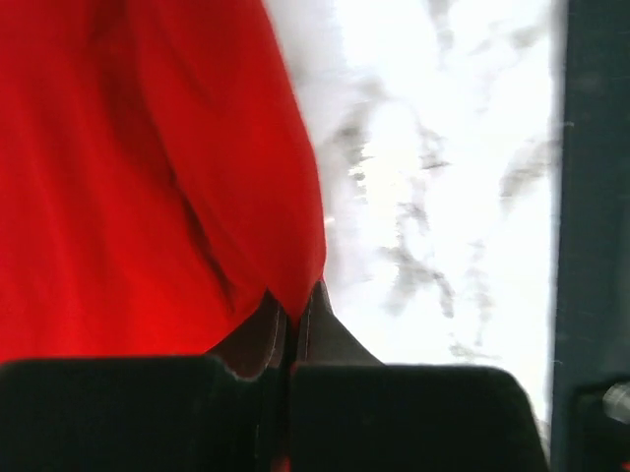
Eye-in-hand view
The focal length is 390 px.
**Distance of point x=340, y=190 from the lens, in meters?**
0.200 m from the camera.

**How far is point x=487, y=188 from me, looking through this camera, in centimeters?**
I'd estimate 21.1 cm.

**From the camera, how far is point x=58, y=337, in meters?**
Roughly 0.192 m.

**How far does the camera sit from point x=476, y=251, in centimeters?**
Depth: 22.0 cm.

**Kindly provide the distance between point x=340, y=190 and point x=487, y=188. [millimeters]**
The distance is about 83 mm.

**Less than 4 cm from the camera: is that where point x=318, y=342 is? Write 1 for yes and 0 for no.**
0

